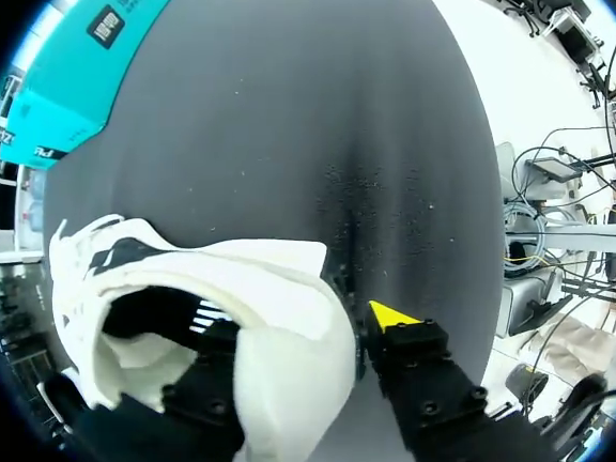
- depth at the spot at (259, 60): 6.0 in
- the spot at (373, 382) z-depth: 5.8 in
- the spot at (417, 215) depth from viewpoint: 5.7 in
- the spot at (393, 210) camera range: 5.7 in
- camera range to the spot at (247, 162): 6.0 in
